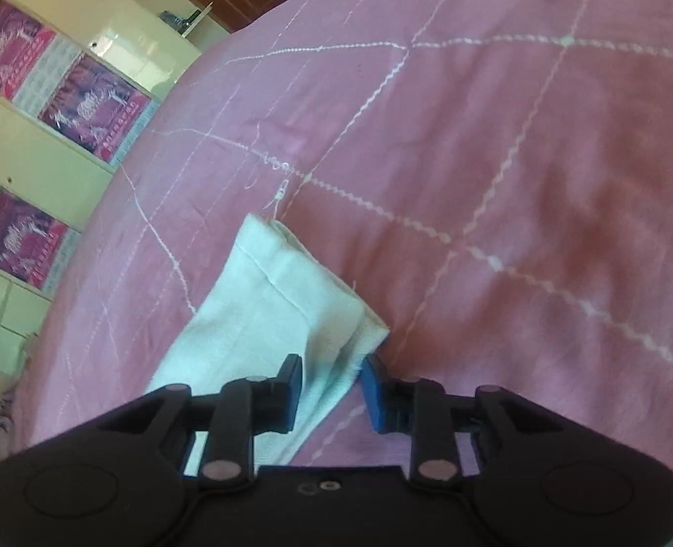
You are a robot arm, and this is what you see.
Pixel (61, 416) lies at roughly 18.0 inches from the camera.
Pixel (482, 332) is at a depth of 5.3 inches.
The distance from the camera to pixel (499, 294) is 5.4 inches.
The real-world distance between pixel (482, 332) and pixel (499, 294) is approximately 0.7 inches.
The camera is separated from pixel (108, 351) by 15.6 inches.
